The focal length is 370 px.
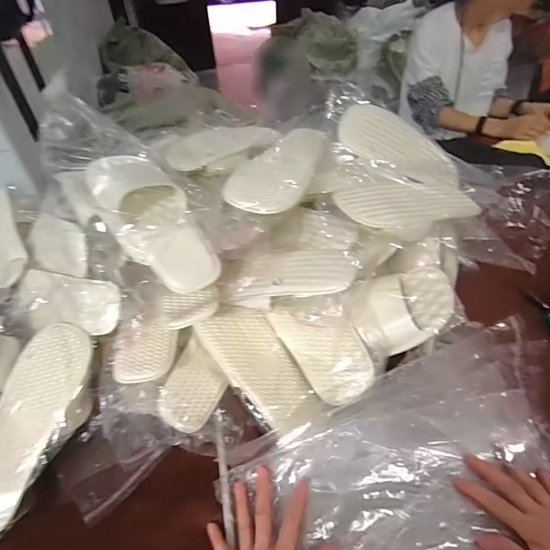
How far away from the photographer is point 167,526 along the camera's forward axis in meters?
0.43

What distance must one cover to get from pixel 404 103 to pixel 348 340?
114.4 cm

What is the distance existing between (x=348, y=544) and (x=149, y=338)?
0.34 metres

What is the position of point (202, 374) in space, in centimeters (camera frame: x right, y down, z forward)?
(-10.5, 14.5, 53.3)

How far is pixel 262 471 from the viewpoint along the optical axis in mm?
462

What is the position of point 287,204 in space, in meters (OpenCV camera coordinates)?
(0.017, -0.096, 0.501)

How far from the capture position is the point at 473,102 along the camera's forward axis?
1281 mm

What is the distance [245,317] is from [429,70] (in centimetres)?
111.0

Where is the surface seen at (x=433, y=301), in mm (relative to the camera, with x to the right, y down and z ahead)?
(215, 36, 499)

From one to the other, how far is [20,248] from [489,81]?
1515mm

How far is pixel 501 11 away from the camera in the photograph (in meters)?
1.10

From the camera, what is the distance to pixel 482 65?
130.0 centimetres

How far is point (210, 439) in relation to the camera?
1.647 feet

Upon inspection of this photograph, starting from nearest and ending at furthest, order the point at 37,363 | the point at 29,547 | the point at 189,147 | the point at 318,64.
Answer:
the point at 29,547
the point at 37,363
the point at 189,147
the point at 318,64

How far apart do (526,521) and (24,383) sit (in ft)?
2.05

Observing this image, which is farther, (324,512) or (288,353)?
(288,353)

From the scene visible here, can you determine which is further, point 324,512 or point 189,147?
point 189,147

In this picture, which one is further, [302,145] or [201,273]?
[302,145]

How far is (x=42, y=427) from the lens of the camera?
463mm

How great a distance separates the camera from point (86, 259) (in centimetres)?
49.9

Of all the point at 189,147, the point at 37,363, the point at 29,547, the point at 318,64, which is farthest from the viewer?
the point at 318,64

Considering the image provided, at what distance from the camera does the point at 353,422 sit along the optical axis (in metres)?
0.47

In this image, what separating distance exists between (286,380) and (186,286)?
0.20 m
